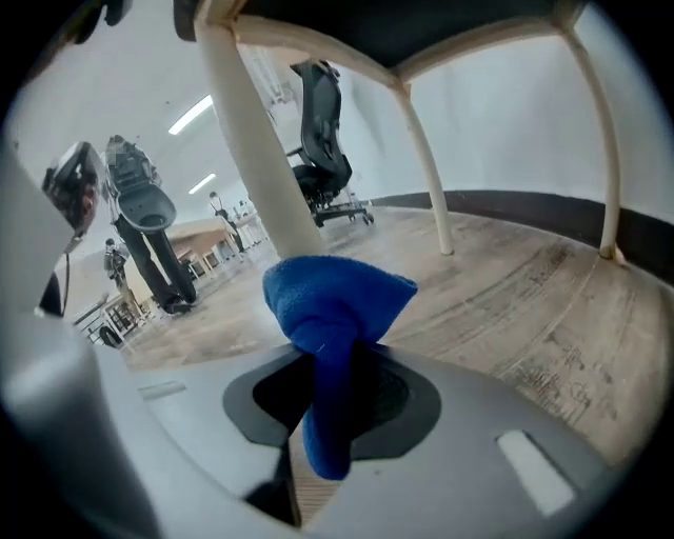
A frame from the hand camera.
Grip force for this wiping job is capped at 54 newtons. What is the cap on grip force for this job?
The grip force is capped at 54 newtons.
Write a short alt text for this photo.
Robot gripper pinching a blue cloth
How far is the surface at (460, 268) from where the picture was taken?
Approximately 9.9 inches.
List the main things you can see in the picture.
Gripper, cloth, office chair, wooden-legged furniture, people, ceiling lights
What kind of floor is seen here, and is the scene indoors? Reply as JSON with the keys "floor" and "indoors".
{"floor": "wood-look", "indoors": true}
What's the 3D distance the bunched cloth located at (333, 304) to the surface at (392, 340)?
Approximately 5.8 inches.
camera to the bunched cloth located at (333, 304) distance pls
Approximately 3.6 inches.
